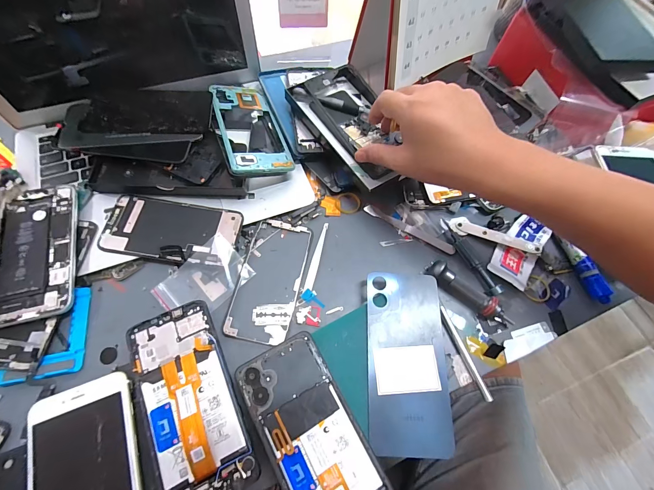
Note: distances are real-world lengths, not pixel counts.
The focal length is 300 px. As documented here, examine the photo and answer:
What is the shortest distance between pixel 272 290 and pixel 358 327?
101mm

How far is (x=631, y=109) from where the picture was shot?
35.6 cm

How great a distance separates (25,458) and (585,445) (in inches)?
51.05

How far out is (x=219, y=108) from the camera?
0.380 meters

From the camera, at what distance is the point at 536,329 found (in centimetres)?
32.4

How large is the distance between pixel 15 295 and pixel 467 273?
18.66 inches

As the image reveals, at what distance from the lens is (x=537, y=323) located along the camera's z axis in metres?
0.327

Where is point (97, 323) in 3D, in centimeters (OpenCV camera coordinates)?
(-23.3, 8.0, 30.2)

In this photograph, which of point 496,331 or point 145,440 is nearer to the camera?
point 145,440

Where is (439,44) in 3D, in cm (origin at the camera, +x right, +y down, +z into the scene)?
(16.0, -28.4, 42.0)

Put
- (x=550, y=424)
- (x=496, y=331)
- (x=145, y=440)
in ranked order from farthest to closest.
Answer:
(x=550, y=424) → (x=496, y=331) → (x=145, y=440)

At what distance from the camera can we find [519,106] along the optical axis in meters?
0.426

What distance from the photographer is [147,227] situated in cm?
33.6

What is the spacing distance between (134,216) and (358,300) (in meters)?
0.272

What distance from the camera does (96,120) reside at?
0.354 metres

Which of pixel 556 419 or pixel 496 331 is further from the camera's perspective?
pixel 556 419

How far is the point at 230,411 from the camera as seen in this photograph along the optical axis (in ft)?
0.849

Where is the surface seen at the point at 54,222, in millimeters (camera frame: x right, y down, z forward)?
(-296, -24, 322)

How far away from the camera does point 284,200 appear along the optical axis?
0.367 meters

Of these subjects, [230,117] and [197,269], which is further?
[230,117]

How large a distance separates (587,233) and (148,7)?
817 millimetres

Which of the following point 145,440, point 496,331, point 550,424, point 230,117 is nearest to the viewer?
point 145,440

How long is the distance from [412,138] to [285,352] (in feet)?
0.759
